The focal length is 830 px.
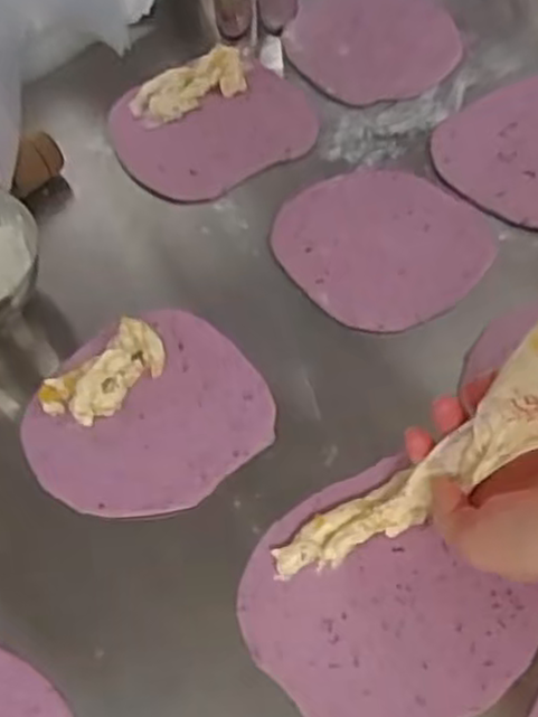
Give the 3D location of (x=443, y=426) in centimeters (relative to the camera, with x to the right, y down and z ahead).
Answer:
(8.7, 3.5, 41.4)

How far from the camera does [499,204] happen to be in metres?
0.597

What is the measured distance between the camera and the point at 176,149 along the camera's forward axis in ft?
2.039

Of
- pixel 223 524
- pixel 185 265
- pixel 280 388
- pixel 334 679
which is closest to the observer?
pixel 334 679

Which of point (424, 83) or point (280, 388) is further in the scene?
point (424, 83)

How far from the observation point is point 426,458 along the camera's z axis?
16.86 inches

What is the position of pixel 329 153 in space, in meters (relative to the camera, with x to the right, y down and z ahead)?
(0.044, -0.148, 0.636)

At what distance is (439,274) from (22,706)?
0.363m

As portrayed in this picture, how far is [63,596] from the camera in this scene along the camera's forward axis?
1.400 ft

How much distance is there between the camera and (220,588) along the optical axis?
17.05 inches

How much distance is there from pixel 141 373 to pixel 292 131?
24.6cm

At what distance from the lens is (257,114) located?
2.142 ft

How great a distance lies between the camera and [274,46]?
0.695 m

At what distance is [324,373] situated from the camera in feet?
1.692

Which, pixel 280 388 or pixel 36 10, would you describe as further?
pixel 36 10

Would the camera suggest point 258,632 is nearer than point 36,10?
Yes

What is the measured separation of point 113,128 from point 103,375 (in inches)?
9.57

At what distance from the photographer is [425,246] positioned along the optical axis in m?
0.567

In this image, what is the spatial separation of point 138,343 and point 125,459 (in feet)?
0.246

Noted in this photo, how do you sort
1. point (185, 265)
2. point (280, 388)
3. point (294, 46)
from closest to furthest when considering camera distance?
point (280, 388)
point (185, 265)
point (294, 46)

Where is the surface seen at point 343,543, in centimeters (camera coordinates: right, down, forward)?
(4.0, 9.8, 43.3)

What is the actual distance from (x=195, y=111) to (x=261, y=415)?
0.271m

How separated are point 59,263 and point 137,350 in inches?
4.70
